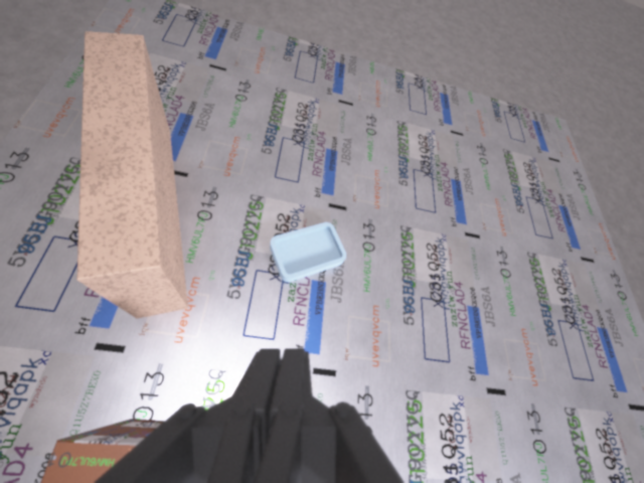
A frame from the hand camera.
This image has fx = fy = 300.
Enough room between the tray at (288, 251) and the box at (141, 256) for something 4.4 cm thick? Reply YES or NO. YES
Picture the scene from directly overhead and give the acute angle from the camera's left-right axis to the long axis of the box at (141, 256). 74°
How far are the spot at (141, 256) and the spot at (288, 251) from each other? 17.7 cm
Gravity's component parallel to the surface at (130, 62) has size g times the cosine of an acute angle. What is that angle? 90°
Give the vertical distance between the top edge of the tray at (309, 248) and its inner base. 0.8 cm
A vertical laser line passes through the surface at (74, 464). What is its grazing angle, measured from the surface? 90°
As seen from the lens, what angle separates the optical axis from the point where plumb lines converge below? 29°
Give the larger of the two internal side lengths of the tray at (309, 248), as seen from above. 7.3 cm
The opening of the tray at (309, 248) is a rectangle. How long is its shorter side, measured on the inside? 4.5 cm
